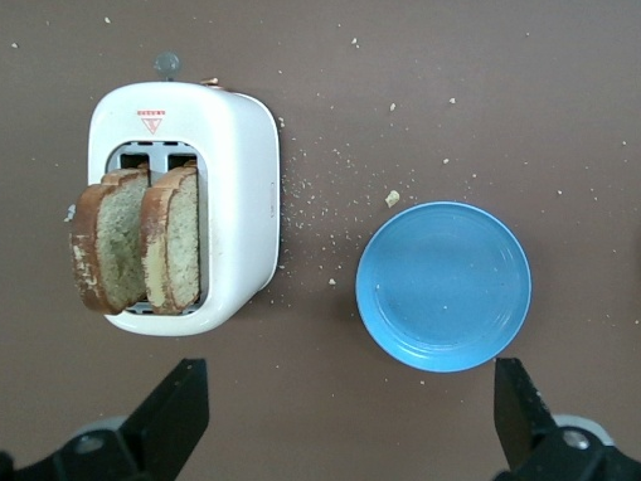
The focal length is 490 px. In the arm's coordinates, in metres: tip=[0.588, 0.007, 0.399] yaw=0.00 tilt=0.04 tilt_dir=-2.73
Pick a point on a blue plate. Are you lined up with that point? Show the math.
Blue plate: at (445, 272)
Where the gripper would land: (388, 201)
Gap right in the image: about 0.065 m
Gap up in the image: about -0.083 m
Image right, in the arm's axes = (cos(yaw), sin(yaw)) = (cos(0.00), sin(0.00)) = (1.000, 0.000)
Image up, in the arm's axes = (-sin(yaw), cos(yaw)) = (0.000, 1.000)
Move = gap right * image right + gap up * image up = 0.065 * (1.000, 0.000) + (-0.083) * (0.000, 1.000) = (0.065, -0.083) m
Goal = tip + move = (0.588, 0.007) + (0.065, -0.083) = (0.653, -0.076) m
Length of the move = sqrt(0.065^2 + (-0.083)^2) = 0.105 m
Lined up (within 0.02 m)? 0.105 >= 0.02, so no
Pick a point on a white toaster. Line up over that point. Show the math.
White toaster: at (165, 125)
Where the gripper would land: (388, 201)
Gap right in the image: about -0.179 m
Gap up in the image: about 0.090 m
Image right, in the arm's axes = (cos(yaw), sin(yaw)) = (cos(0.00), sin(0.00)) = (1.000, 0.000)
Image up, in the arm's axes = (-sin(yaw), cos(yaw)) = (0.000, 1.000)
Move = gap right * image right + gap up * image up = -0.179 * (1.000, 0.000) + 0.090 * (0.000, 1.000) = (-0.179, 0.090) m
Goal = tip + move = (0.588, 0.007) + (-0.179, 0.090) = (0.409, 0.097) m
Length of the move = sqrt((-0.179)^2 + 0.090^2) = 0.200 m
Lined up to begin with (within 0.02 m)? 0.200 >= 0.02, so no
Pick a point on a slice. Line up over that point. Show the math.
Slice: at (106, 242)
Where the gripper would land: (388, 201)
Gap right in the image: about -0.200 m
Gap up in the image: about 0.004 m
Image right, in the arm's axes = (cos(yaw), sin(yaw)) = (cos(0.00), sin(0.00)) = (1.000, 0.000)
Image up, in the arm's axes = (-sin(yaw), cos(yaw)) = (0.000, 1.000)
Move = gap right * image right + gap up * image up = -0.200 * (1.000, 0.000) + 0.004 * (0.000, 1.000) = (-0.200, 0.004) m
Goal = tip + move = (0.588, 0.007) + (-0.200, 0.004) = (0.388, 0.011) m
Length of the move = sqrt((-0.200)^2 + 0.004^2) = 0.200 m
Lined up to begin with (within 0.02 m)? 0.200 >= 0.02, so no
